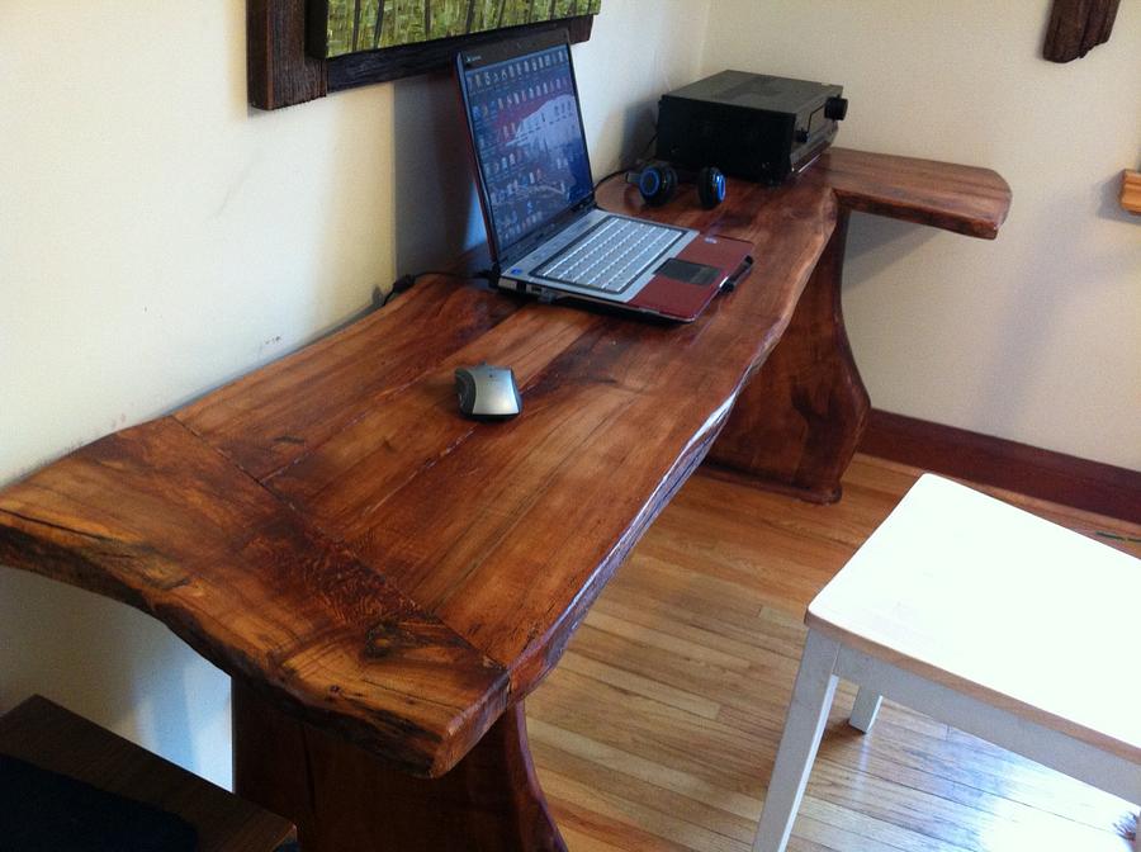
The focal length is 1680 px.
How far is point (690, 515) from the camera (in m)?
2.852
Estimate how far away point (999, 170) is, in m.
2.843
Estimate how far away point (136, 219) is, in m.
1.674
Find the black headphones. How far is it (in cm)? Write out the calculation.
Pixel: (668, 181)
Opposite edges: (626, 179), (724, 187)
Size in the image = √((724 − 626)² + (187 − 179)²) = 98 px
Actual size ≈ 14.1 cm
Depth = focal length × actual size / size in the image = 1680 × 14.1 / 98 = 241.7 cm
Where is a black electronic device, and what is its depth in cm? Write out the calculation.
Pixel: (748, 124)
Opposite edges: (659, 129), (842, 119)
Size in the image = √((842 − 659)² + (129 − 119)²) = 183 px
Actual size ≈ 28.4 cm
Depth = focal length × actual size / size in the image = 1680 × 28.4 / 183 = 260.7 cm
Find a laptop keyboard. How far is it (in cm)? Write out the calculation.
Pixel: (610, 254)
Opposite edges: (533, 274), (682, 231)
Size in the image = √((682 − 533)² + (274 − 231)²) = 155 px
Actual size ≈ 19.8 cm
Depth = focal length × actual size / size in the image = 1680 × 19.8 / 155 = 214.6 cm
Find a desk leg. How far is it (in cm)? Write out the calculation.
Pixel: (803, 397)
Opposite edges: (777, 488), (846, 212)
Size in the image = √((846 − 777)² + (488 − 212)²) = 284 px
Actual size ≈ 49.0 cm
Depth = focal length × actual size / size in the image = 1680 × 49.0 / 284 = 289.9 cm
